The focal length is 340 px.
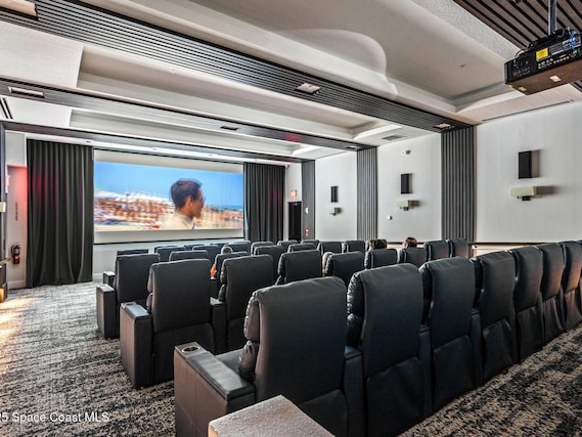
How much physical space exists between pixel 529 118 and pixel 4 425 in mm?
8014

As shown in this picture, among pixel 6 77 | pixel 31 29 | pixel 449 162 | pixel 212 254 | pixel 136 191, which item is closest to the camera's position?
pixel 31 29

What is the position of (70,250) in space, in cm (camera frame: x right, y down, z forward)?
(-510, 73, 801)

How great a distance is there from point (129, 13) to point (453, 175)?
656cm

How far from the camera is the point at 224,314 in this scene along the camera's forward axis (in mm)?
3208

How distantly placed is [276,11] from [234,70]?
3.05ft

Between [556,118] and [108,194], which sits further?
[108,194]

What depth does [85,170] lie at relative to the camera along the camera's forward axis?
8249mm

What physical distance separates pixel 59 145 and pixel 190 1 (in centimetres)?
630

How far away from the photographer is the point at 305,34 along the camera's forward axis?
405cm

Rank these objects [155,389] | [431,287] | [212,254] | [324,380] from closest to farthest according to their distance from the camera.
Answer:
[324,380], [431,287], [155,389], [212,254]

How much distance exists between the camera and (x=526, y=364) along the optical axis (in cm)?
291

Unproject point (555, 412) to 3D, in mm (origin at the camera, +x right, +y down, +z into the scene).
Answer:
(1737, 1274, 2209)

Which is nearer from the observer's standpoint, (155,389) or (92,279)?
(155,389)

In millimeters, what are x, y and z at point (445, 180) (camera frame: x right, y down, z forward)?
(3404, -831, 7472)

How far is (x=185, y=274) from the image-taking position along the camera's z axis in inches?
113

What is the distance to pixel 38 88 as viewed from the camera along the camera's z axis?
4671 mm

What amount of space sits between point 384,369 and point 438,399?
24.3 inches

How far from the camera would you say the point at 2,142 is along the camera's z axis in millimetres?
6492

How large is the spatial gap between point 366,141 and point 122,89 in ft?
18.2

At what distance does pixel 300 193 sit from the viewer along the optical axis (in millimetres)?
11730

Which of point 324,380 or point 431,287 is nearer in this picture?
point 324,380

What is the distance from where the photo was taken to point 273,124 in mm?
6888
